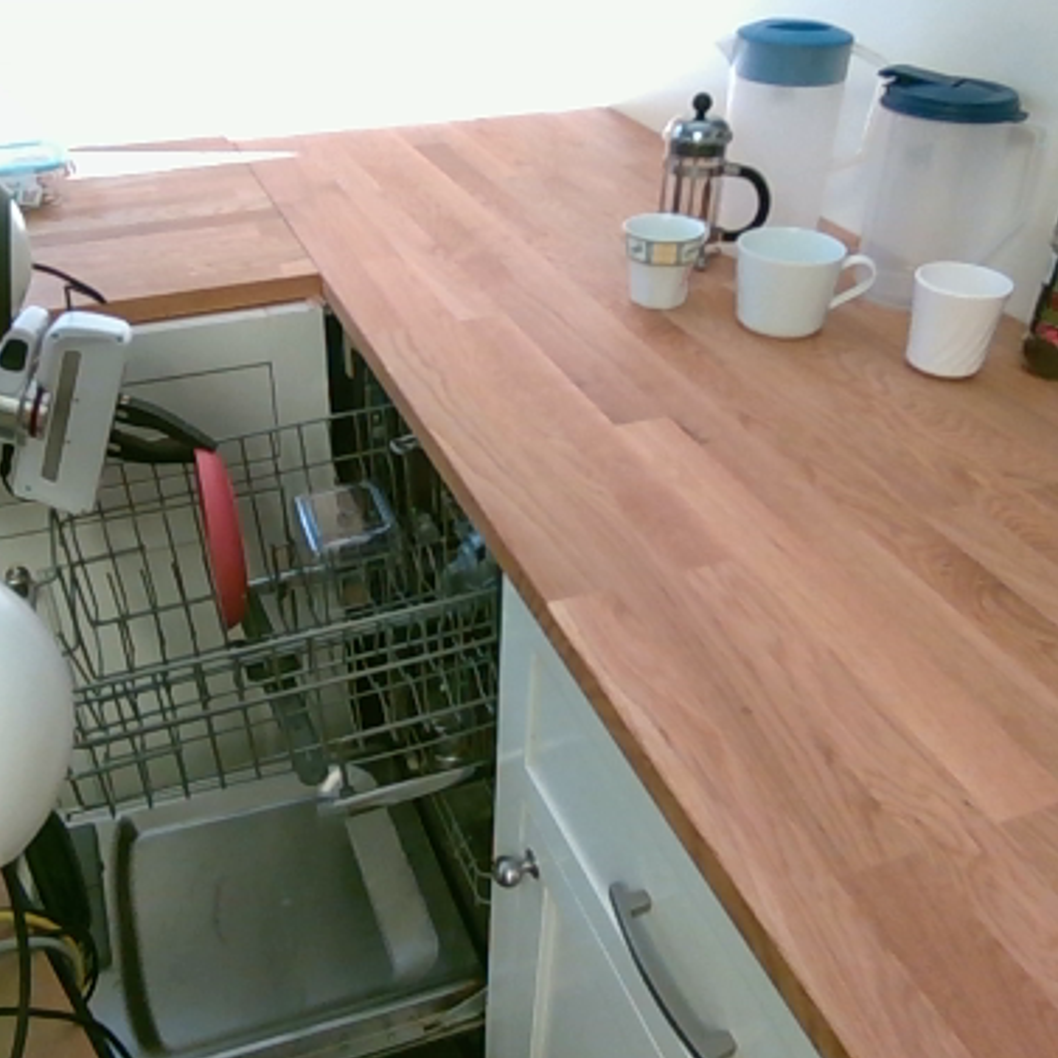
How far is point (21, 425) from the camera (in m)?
1.03
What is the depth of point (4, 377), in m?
0.99
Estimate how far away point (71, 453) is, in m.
1.06
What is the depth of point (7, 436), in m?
1.02
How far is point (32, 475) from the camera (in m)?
1.06
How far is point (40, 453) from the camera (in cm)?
105.6
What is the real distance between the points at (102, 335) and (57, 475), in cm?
15.9
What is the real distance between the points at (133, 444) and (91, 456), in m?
0.04
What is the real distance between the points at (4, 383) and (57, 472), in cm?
11.0
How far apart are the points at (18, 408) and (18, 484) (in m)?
0.10
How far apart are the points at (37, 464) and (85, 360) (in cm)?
12.5
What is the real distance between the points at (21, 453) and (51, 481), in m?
0.04
